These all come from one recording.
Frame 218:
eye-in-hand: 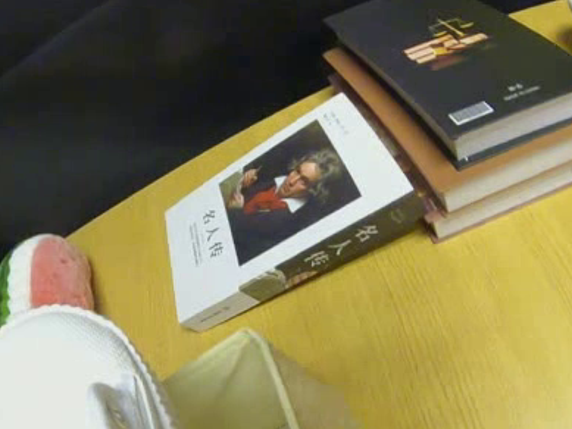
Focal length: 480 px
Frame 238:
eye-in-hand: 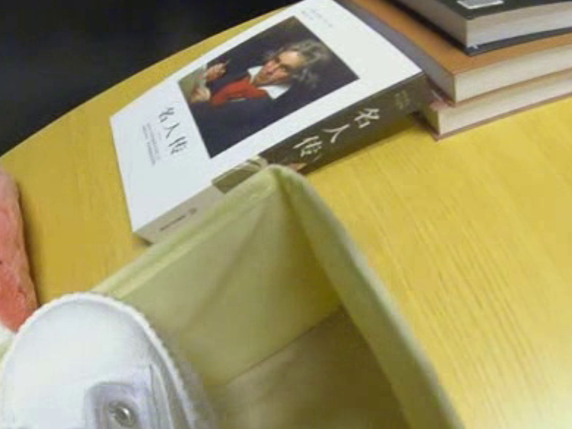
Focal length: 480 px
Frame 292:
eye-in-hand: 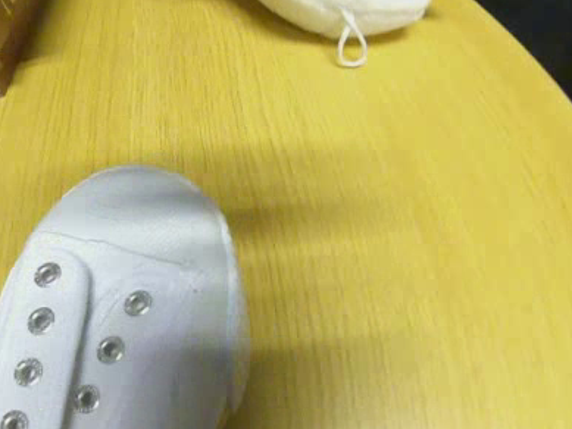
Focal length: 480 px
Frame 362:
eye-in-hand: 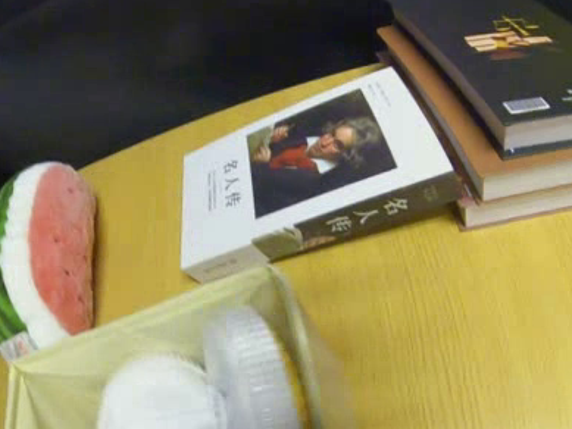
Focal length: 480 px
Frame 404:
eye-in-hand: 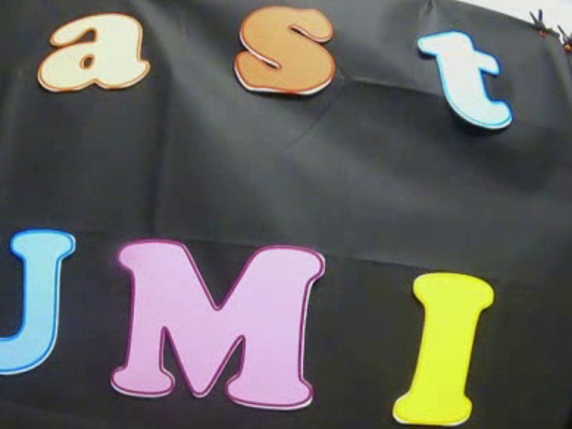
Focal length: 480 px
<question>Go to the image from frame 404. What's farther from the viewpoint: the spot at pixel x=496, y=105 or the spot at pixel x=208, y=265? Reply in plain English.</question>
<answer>In terms of distance to the camera, between the spot at pixel x=496, y=105 and the spot at pixel x=208, y=265 the larger belongs to the spot at pixel x=496, y=105.</answer>
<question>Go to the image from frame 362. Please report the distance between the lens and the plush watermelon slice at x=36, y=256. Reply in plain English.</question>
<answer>The plush watermelon slice at x=36, y=256 appears at a camera distance of 0.456 meters.</answer>
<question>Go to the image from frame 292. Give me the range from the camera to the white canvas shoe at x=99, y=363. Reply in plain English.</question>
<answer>In camera coordinates, the white canvas shoe at x=99, y=363 has a depth of 0.126 meters.</answer>
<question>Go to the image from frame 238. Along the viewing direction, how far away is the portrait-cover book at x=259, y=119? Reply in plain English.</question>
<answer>The portrait-cover book at x=259, y=119 is at a depth of 0.381 meters.</answer>
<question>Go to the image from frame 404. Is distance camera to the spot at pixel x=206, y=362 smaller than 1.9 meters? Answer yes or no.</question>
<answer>Yes</answer>
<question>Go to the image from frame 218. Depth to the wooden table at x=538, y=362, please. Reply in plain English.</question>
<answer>In camera coordinates, the wooden table at x=538, y=362 has a depth of 0.337 meters.</answer>
